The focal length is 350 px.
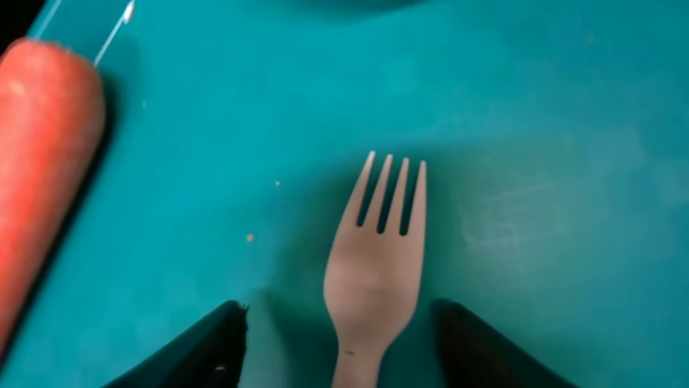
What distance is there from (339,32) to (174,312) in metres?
0.108

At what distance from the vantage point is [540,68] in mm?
101

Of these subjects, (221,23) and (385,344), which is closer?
(385,344)

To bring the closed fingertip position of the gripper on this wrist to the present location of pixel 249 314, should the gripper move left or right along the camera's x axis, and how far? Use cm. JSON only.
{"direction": "left", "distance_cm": 2.9}

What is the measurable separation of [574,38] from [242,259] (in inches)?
4.74

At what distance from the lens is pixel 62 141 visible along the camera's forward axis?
0.372 ft

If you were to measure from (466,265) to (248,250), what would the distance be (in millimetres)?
68

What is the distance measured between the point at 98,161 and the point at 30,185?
22 millimetres

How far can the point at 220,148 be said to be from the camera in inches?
4.71

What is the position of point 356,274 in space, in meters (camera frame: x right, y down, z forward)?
(0.004, 0.022, 0.096)

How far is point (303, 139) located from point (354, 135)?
0.017 meters

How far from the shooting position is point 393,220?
0.329 ft

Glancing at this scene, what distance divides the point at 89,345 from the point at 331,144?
0.110m

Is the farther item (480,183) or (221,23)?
(221,23)

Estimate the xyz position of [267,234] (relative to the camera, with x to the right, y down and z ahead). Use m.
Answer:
(-0.024, 0.014, 0.113)

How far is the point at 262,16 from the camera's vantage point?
122mm

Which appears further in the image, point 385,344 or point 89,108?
point 89,108

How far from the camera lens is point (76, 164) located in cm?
12.0

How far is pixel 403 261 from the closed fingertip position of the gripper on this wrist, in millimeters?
23

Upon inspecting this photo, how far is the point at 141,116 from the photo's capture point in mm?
127

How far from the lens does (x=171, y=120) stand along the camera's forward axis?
0.409 ft

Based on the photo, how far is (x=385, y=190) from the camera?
0.338 feet

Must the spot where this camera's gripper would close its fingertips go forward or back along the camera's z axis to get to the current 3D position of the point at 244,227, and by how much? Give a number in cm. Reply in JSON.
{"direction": "forward", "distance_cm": 2.0}

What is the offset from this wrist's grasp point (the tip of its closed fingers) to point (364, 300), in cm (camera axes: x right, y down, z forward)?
(0.6, -0.6, -0.1)

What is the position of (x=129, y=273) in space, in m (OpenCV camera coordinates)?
(-0.074, 0.028, 0.121)
